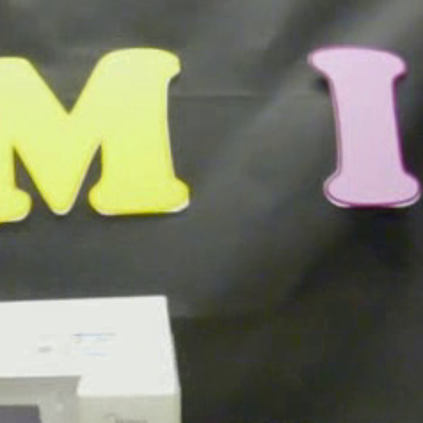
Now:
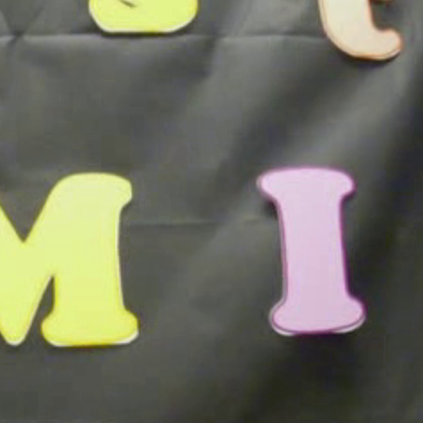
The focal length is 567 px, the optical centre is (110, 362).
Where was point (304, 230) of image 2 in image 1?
[358, 106]
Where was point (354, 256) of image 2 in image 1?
[408, 135]
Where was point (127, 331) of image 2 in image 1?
[178, 199]
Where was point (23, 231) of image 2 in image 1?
[68, 103]
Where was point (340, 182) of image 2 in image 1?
[392, 63]
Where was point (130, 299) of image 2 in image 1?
[181, 167]
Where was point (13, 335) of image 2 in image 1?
[59, 204]
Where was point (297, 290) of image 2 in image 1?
[352, 164]
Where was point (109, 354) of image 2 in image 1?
[159, 223]
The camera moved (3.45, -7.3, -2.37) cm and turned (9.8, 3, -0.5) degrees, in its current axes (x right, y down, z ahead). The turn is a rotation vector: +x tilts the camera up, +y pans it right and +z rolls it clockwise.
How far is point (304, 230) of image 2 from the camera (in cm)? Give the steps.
In image 1: (358, 106)
Lens distortion: too large to triangulate
Depth ≈ 85.6 cm
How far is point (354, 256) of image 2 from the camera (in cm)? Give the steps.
In image 1: (408, 135)
Lens distortion: too large to triangulate
Depth ≈ 86.2 cm
